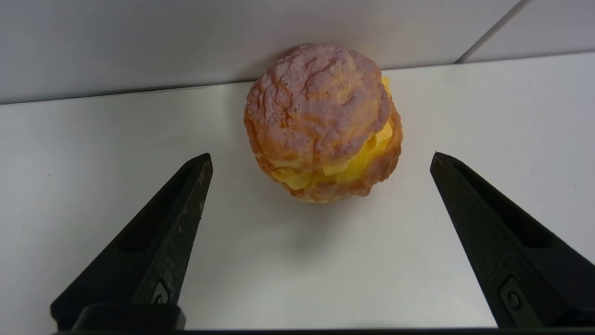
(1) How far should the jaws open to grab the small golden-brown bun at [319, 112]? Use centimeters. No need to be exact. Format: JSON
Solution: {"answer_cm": 7}
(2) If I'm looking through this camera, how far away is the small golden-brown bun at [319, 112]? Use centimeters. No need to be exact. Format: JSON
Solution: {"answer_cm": 12}
